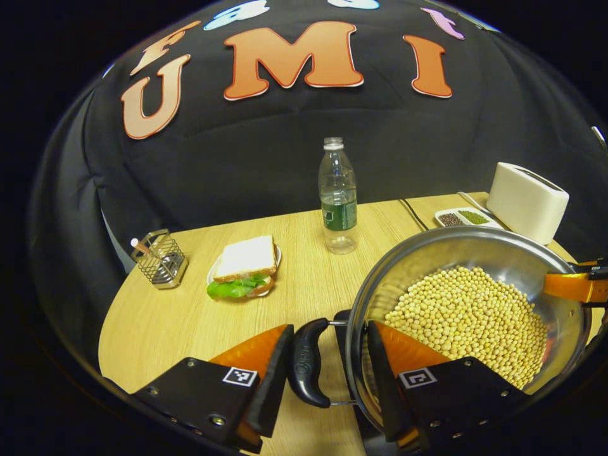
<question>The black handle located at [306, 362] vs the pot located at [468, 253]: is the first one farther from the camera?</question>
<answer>No</answer>
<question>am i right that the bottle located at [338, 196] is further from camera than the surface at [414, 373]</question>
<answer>Yes</answer>
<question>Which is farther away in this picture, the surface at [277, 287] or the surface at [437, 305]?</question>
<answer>Checking the surface at [277, 287] against the surface at [437, 305], the farther from the camera turns out to be the surface at [277, 287].</answer>
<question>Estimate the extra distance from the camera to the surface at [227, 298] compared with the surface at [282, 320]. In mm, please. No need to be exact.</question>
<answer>From the viewpoint, the surface at [227, 298] is farther than the surface at [282, 320] by approximately 37mm.</answer>
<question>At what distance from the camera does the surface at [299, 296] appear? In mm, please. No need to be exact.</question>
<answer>The z-distance from the camera to the surface at [299, 296] is 235mm.</answer>
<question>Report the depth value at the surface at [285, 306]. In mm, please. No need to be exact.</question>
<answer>The distance from the camera to the surface at [285, 306] is 224mm.</answer>
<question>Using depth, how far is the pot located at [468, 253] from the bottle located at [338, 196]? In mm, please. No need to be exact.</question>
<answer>The vector from the pot located at [468, 253] to the bottle located at [338, 196] has a length of 177mm.</answer>
